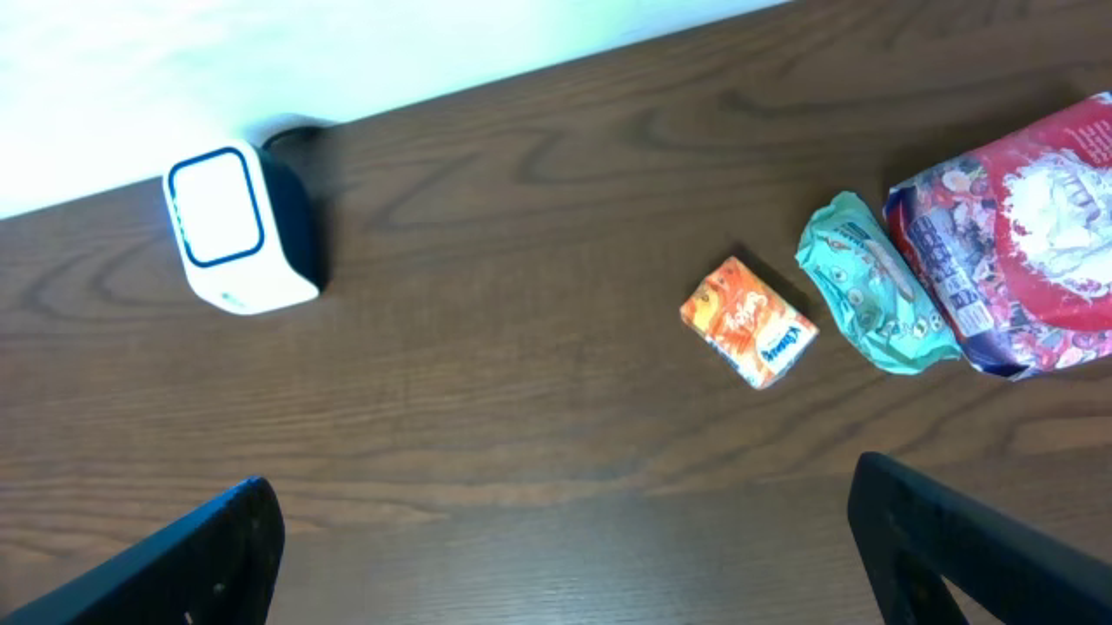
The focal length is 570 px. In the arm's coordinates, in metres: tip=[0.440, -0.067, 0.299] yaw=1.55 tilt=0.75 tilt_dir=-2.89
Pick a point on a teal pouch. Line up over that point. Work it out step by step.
Teal pouch: pixel (893, 327)
Spot straight below the gripper: (663, 486)
Error right in the picture ≈ 0.141 m
Error up in the picture ≈ 0.091 m
Picture right, in the arm's axes = (cos(yaw), sin(yaw)) = (cos(1.55), sin(1.55)) = (0.021, 1.000)
Picture up, in the arm's axes = (-sin(yaw), cos(yaw)) = (-1.000, 0.021)
Move = error right × picture right + error up × picture up = 0.141 × (0.021, 1.000) + 0.091 × (-1.000, 0.021) = (-0.088, 0.143) m
Goal = tip + move = (0.440, -0.067) + (-0.088, 0.143) = (0.352, 0.076) m
Length of the move = √((-0.088)² + 0.143²) = 0.168 m
Lined up before the move (within 0.02 m)? 0.168 ≥ 0.02, so no
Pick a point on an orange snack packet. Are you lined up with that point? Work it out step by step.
Orange snack packet: pixel (735, 311)
Spot straight below the gripper: (663, 486)
Error right in the picture ≈ 0.054 m
Error up in the picture ≈ 0.109 m
Picture right, in the arm's axes = (cos(yaw), sin(yaw)) = (cos(1.55), sin(1.55)) = (0.021, 1.000)
Picture up, in the arm's axes = (-sin(yaw), cos(yaw)) = (-1.000, 0.021)
Move = error right × picture right + error up × picture up = 0.054 × (0.021, 1.000) + 0.109 × (-1.000, 0.021) = (-0.108, 0.056) m
Goal = tip + move = (0.440, -0.067) + (-0.108, 0.056) = (0.332, -0.011) m
Length of the move = √((-0.108)² + 0.056²) = 0.122 m
Lined up (within 0.02 m)? 0.122 ≥ 0.02, so no
